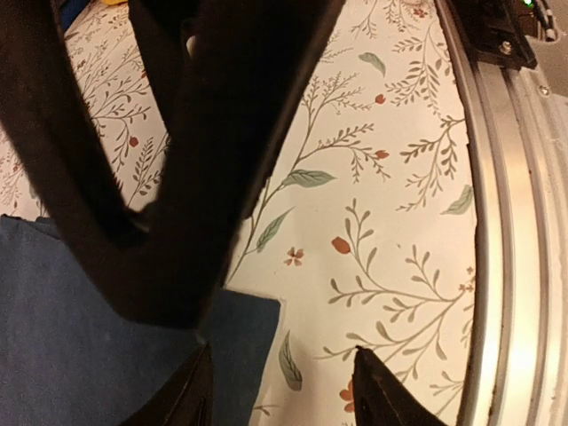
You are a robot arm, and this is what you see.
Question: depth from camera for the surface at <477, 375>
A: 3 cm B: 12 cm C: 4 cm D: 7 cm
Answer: B

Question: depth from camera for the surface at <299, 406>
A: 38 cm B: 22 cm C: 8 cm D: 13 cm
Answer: D

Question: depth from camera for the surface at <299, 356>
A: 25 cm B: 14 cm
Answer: B

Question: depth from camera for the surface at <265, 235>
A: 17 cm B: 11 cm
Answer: A

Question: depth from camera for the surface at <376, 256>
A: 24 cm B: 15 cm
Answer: B

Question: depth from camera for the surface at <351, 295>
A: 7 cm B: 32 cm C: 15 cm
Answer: C

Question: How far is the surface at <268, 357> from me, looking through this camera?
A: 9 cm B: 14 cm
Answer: B

